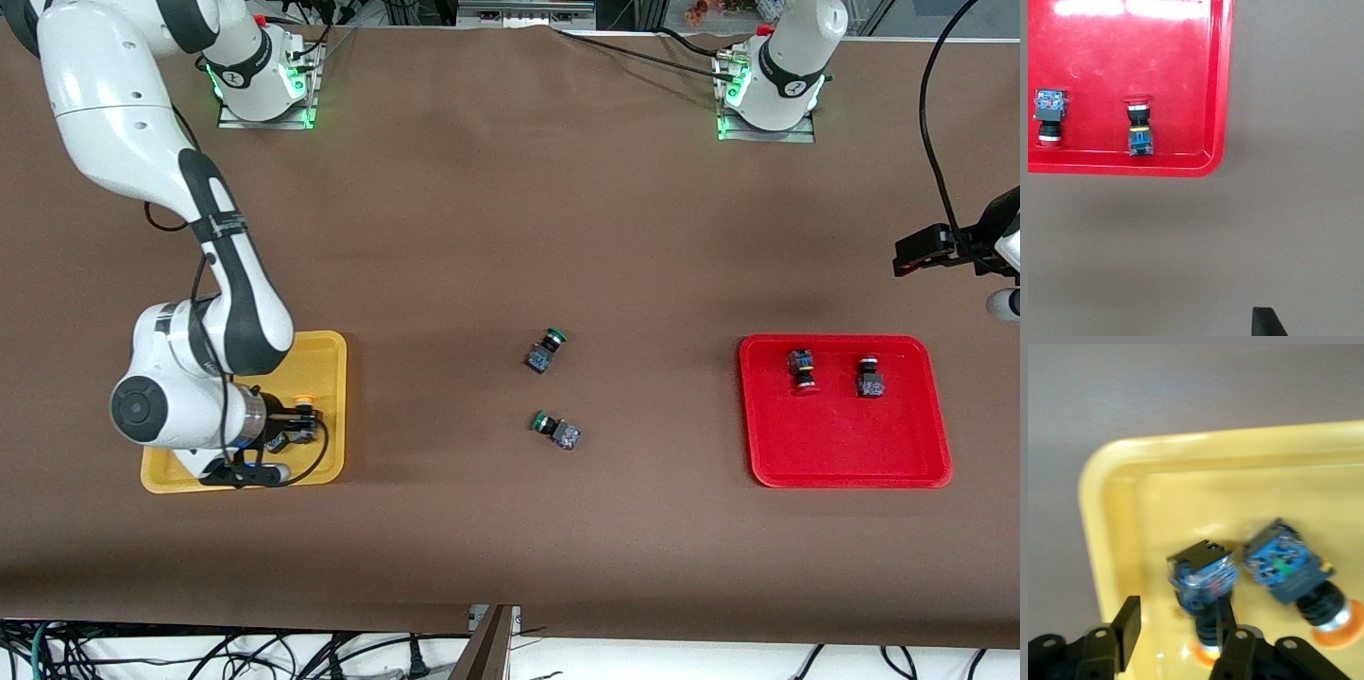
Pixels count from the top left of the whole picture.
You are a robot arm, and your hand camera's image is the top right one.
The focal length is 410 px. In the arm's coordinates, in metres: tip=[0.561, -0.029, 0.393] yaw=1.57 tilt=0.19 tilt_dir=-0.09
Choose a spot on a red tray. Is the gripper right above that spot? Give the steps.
Red tray: pixel (1095, 12)
Where the gripper would land: (1155, 128)
Offset right in the image ≈ -0.073 m
Offset up in the image ≈ 0.150 m
Image right, in the arm's axes = (cos(yaw), sin(yaw)) = (cos(1.57), sin(1.57)) = (0.001, 1.000)
Image up, in the arm's axes = (-sin(yaw), cos(yaw)) = (-1.000, 0.001)
Move = offset right · image right + offset up · image up = -0.073 · (0.001, 1.000) + 0.150 · (-1.000, 0.001) = (-0.150, -0.073) m
Target = tip + move = (0.561, -0.029) + (-0.150, -0.073) = (0.411, -0.102) m
Distance to move = √((-0.150)² + (-0.073)²) = 0.167 m
Lined up (within 0.02 m)? 0.167 ≥ 0.02, so no
